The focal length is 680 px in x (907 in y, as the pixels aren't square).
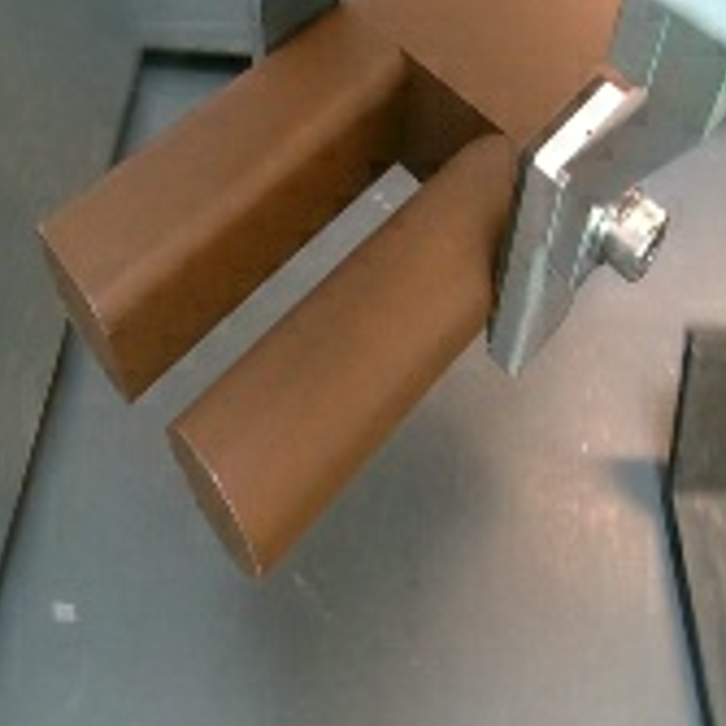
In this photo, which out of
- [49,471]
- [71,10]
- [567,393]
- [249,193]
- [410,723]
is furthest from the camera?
[71,10]

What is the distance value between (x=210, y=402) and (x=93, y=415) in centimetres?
12.5

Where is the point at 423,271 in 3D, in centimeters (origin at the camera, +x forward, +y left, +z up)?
(13.4, -1.2, 1.4)

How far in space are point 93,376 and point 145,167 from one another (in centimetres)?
11.0

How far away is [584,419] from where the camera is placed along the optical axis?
0.24 metres

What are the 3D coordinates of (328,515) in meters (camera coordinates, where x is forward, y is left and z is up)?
(0.218, 0.011, -0.036)

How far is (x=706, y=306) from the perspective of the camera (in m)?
0.26

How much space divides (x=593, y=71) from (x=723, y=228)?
0.15 metres

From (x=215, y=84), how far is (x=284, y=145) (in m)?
0.17

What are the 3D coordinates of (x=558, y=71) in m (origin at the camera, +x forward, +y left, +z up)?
(0.159, -0.046, 0.052)

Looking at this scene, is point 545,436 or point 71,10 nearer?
point 545,436

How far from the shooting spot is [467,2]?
0.17 m

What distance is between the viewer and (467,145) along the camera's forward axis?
0.522 ft

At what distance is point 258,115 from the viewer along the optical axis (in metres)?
0.15

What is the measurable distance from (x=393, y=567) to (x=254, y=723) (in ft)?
0.17

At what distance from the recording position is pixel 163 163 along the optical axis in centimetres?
14.3

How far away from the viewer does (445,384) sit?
240 mm

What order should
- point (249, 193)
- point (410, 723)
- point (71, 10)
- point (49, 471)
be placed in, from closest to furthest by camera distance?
point (249, 193), point (410, 723), point (49, 471), point (71, 10)

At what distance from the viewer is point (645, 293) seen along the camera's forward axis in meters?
0.26

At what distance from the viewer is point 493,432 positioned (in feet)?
0.76

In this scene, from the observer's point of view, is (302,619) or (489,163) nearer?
(489,163)

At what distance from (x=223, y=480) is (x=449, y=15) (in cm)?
10.7

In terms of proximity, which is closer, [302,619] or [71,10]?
[302,619]
